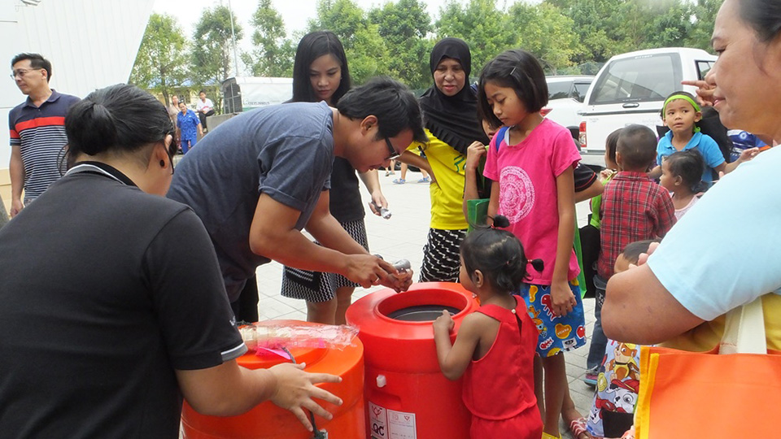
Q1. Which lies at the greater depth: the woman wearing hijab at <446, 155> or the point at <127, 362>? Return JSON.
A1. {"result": "woman wearing hijab at <446, 155>"}

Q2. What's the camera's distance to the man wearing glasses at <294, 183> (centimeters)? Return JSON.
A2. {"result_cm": 178.3}

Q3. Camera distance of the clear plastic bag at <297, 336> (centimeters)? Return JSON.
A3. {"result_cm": 182.4}

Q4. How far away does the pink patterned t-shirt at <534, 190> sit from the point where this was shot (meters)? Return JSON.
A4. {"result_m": 2.239}

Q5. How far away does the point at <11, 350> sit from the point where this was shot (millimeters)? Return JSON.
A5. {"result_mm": 1304}

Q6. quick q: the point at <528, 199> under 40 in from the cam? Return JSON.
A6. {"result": false}

